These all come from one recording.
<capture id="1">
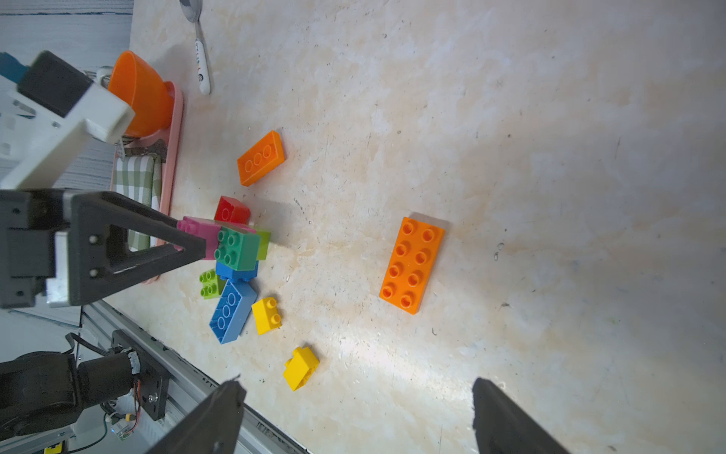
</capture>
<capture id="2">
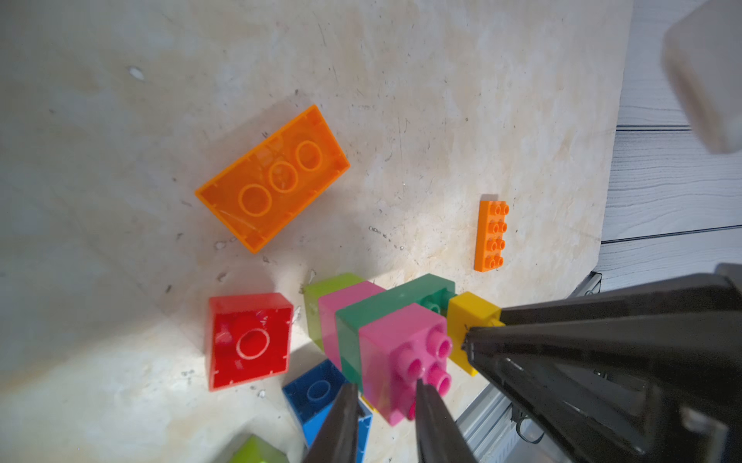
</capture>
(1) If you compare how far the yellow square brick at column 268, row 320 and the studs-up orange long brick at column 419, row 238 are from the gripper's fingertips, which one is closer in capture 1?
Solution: the studs-up orange long brick
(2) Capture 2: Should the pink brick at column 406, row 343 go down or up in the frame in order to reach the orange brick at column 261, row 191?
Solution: up
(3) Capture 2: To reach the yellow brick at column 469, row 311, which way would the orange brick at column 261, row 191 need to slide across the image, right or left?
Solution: right
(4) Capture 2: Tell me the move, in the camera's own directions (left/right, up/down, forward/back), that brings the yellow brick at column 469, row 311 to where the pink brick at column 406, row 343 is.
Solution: left: 0.032 m; down: 0.004 m; back: 0.027 m
